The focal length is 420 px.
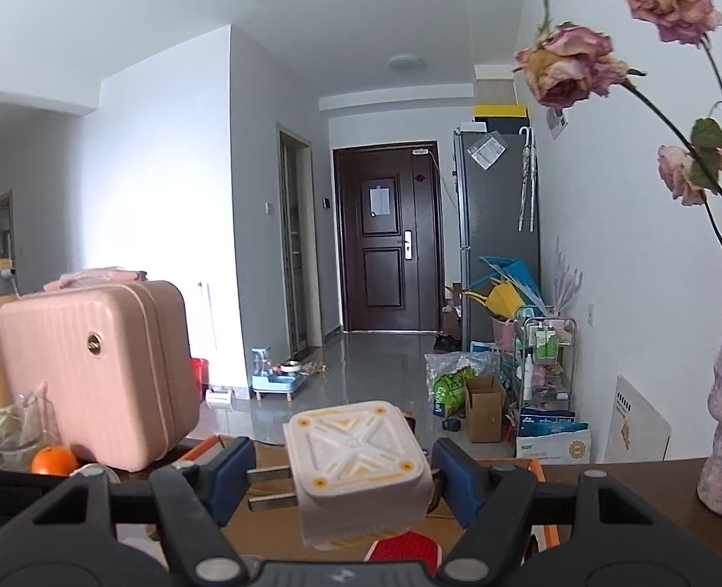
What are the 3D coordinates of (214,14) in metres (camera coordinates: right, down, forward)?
(-0.963, -1.962, 2.326)

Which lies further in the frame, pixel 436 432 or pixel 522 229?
pixel 522 229

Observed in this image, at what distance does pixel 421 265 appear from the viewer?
4632mm

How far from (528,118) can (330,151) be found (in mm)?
2577

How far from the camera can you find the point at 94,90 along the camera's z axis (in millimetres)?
2800

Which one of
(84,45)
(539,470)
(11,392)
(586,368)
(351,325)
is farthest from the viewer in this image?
(351,325)

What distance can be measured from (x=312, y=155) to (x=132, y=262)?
81.89 inches

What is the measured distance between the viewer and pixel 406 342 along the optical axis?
4.30 metres

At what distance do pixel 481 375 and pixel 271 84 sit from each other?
2.82 metres

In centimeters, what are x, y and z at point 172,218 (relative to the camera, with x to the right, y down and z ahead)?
(-132.8, -56.4, 277.9)

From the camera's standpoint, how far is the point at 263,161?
10.287 ft

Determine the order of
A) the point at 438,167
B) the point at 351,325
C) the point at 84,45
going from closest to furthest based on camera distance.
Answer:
the point at 84,45 < the point at 438,167 < the point at 351,325

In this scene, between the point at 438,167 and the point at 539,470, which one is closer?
the point at 539,470

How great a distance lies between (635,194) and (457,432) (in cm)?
157.4

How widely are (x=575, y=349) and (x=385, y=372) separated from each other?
6.012 feet

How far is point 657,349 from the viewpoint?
0.92 meters

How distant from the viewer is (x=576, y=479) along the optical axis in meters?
0.40

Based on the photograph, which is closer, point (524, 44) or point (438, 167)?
point (524, 44)

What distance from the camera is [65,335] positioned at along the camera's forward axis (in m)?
0.42

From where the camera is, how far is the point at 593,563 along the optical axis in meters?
0.05

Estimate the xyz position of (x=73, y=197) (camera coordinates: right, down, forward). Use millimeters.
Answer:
(-2468, -922, 3007)

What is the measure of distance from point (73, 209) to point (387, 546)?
12.599 ft

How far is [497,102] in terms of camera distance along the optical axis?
3.21 metres
